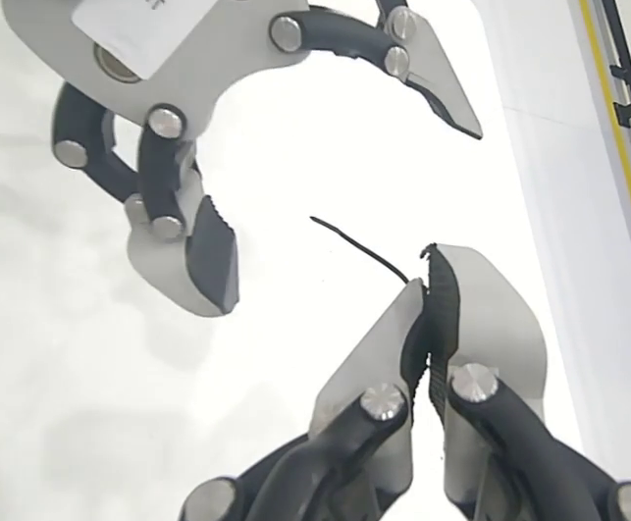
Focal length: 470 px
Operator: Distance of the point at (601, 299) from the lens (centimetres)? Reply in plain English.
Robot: The camera sees the point at (601, 299) at a depth of 156.9 cm.
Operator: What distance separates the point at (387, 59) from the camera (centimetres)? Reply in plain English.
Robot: The estimated depth of the point at (387, 59) from the camera is 14.8 cm.
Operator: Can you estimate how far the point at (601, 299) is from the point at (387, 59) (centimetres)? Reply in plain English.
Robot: The point at (387, 59) and the point at (601, 299) sit about 183.8 cm from each other.
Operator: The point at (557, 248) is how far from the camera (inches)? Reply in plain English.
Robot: Relative to the camera, the point at (557, 248) sits at a depth of 60.6 in.
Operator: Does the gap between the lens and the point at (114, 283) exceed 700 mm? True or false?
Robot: false
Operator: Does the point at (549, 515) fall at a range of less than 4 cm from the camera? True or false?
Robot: false
